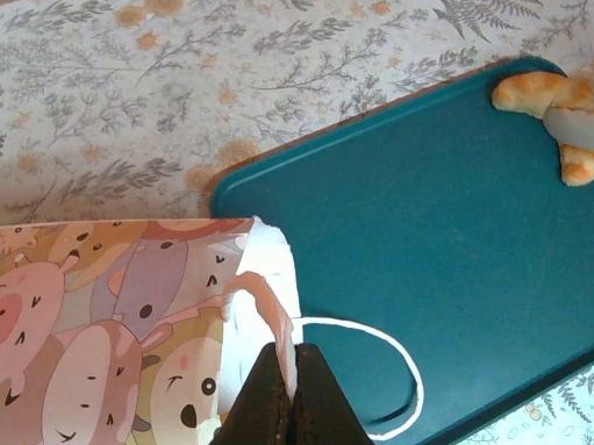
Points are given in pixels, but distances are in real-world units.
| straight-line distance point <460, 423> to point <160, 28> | 17.9 in |
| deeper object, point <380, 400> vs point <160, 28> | point <160, 28> |
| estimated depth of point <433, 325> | 14.8 in |
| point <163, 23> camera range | 18.0 in |
